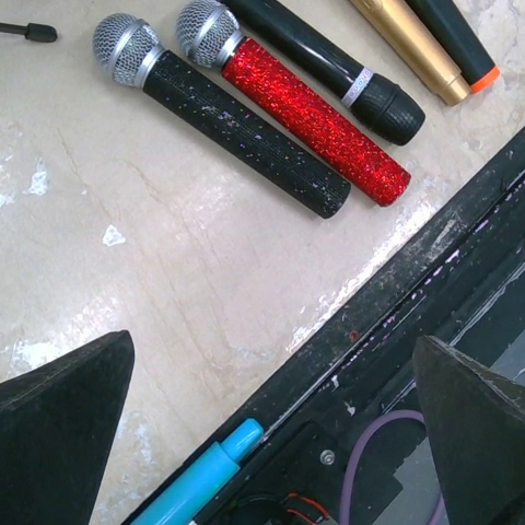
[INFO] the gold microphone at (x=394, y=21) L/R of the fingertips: right
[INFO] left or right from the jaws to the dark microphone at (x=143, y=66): left
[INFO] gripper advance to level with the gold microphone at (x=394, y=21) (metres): 0.365
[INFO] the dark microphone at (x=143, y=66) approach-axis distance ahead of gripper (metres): 0.266
